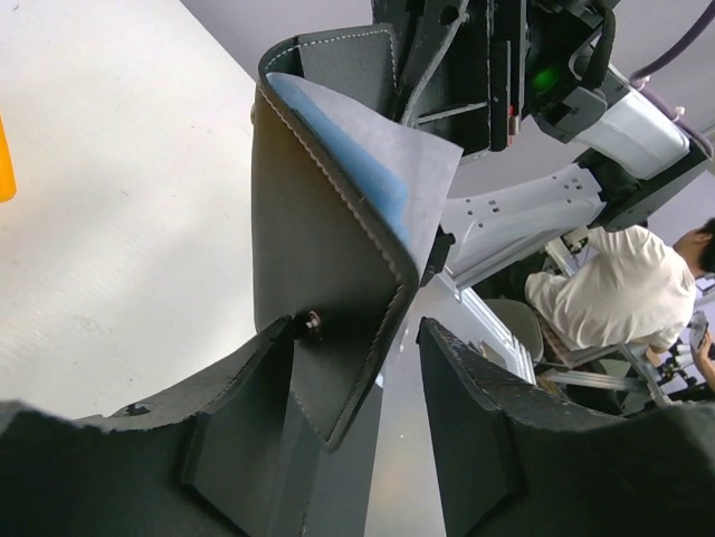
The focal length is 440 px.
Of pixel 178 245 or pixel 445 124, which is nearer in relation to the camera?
pixel 445 124

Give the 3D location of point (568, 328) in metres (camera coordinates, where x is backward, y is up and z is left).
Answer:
(-1.847, -0.224, -0.885)

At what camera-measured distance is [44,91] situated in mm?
364

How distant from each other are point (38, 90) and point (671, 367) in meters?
3.29

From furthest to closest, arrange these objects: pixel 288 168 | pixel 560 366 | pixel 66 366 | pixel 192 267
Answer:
1. pixel 560 366
2. pixel 192 267
3. pixel 66 366
4. pixel 288 168

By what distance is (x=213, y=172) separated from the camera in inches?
18.93

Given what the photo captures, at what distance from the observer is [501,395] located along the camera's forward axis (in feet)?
0.27

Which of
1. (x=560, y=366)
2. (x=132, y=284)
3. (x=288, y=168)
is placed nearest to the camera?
(x=288, y=168)

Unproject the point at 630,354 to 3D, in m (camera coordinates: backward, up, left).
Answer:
(-2.662, -0.481, -1.664)

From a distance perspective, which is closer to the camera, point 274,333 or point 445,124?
point 274,333

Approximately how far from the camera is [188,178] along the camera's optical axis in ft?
1.46

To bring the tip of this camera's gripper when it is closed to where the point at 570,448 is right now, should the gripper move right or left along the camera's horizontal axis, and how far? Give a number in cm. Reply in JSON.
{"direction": "right", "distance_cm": 2.3}

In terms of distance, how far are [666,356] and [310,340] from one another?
3291 mm

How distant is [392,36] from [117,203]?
0.29 meters

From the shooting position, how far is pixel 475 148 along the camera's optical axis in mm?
216

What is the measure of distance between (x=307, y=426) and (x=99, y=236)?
0.23 m

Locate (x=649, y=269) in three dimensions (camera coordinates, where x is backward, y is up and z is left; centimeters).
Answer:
(-166.0, 2.4, -111.1)

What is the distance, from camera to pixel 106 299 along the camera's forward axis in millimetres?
314

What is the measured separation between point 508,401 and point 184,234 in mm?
381

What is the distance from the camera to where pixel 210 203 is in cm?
45.3

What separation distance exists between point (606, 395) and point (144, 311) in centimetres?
341.1

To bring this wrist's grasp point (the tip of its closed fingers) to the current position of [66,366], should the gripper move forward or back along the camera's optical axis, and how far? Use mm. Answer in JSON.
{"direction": "forward", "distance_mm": 121}

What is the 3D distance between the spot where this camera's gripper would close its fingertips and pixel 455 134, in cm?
11.7

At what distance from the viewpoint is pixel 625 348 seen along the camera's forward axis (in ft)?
8.73

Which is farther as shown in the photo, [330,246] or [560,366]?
[560,366]

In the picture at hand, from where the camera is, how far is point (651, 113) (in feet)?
1.22

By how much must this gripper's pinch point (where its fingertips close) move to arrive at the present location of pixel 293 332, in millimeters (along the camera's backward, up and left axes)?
(9, -1, 19)
